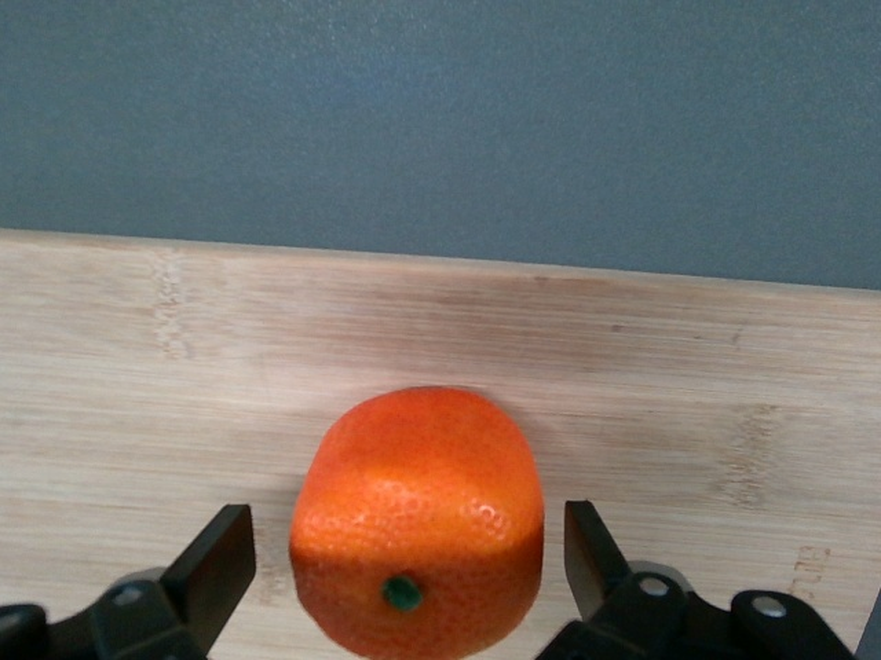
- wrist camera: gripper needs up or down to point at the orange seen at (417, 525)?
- up
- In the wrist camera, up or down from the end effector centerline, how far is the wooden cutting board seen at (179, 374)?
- up 4.9cm
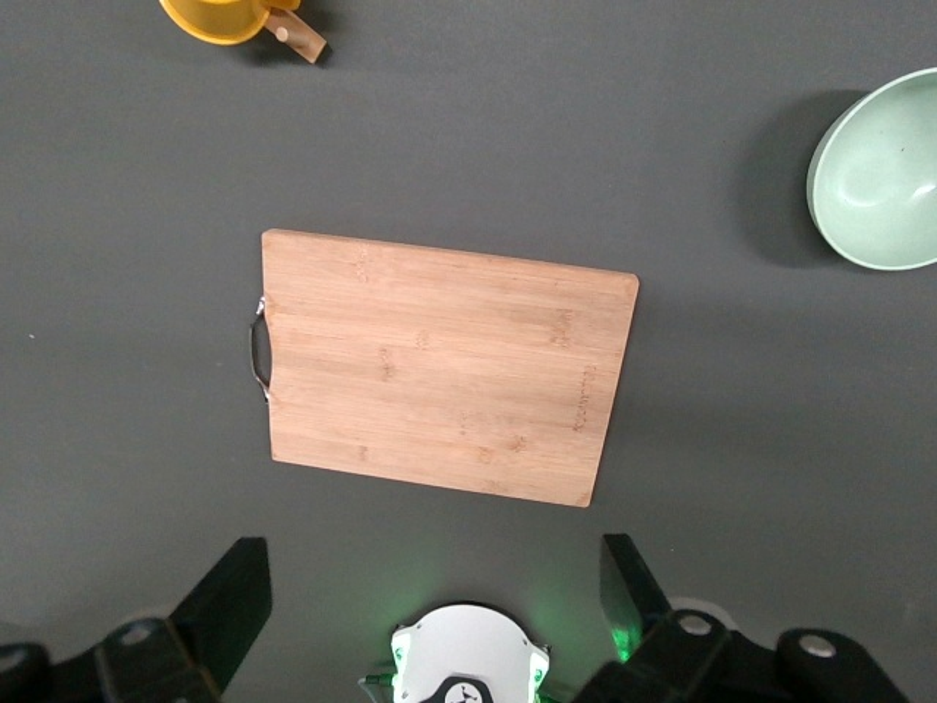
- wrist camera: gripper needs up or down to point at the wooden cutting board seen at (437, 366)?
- up
